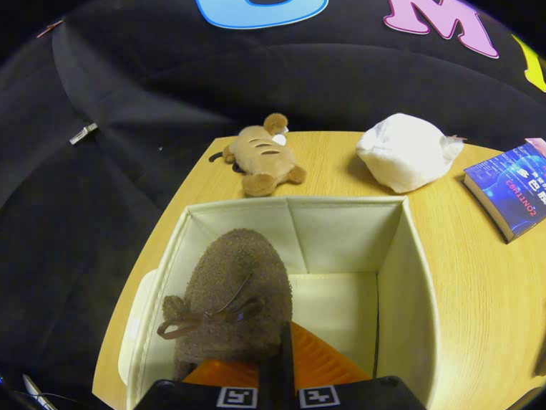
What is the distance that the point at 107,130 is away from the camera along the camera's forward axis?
613 millimetres

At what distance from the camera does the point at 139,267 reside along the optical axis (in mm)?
366

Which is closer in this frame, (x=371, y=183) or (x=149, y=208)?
(x=371, y=183)

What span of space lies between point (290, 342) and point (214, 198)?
1.328 feet

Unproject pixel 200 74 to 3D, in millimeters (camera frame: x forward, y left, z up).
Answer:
(523, 194, 410)

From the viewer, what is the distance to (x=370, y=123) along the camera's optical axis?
21.90 inches

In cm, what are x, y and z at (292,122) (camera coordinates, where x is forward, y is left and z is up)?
(61.5, -5.1, 26.5)

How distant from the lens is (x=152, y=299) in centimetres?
14.8

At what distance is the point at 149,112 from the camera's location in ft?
2.033

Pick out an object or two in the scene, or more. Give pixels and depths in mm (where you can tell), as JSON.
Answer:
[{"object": "open storage box", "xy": [408, 279], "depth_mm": 152}, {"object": "brown shoe", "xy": [232, 297]}, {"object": "desk", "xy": [486, 279]}]

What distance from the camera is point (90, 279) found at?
1.783 ft

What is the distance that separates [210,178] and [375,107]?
1.498 feet

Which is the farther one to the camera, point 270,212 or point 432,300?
point 270,212

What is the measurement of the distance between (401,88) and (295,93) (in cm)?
26.9

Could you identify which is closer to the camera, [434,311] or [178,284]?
[434,311]

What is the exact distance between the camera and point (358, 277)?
0.265 meters

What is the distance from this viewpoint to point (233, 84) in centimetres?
54.3

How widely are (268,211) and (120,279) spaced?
74.0 cm
